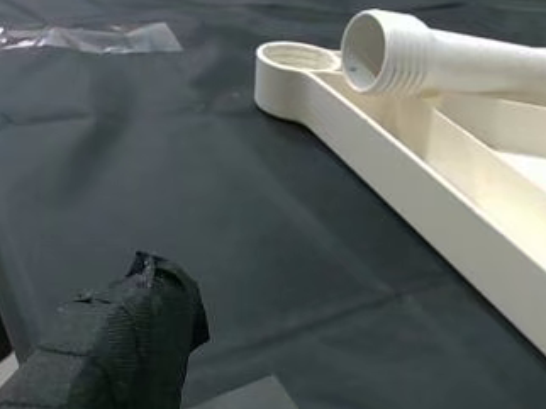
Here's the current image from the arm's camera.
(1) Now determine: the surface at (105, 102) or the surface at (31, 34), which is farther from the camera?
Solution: The surface at (31, 34).
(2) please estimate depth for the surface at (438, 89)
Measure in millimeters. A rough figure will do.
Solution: 403 millimeters.
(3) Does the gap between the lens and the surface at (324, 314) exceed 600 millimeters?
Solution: No.
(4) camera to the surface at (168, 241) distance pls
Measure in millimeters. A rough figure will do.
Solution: 311 millimeters.
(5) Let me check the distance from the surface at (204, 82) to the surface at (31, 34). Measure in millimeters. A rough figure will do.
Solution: 127 millimeters.
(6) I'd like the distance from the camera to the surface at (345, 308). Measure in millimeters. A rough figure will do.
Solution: 281 millimeters.
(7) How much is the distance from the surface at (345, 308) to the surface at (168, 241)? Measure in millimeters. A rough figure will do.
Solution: 84 millimeters.
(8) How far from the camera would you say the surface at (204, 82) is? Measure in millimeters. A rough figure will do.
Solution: 461 millimeters.
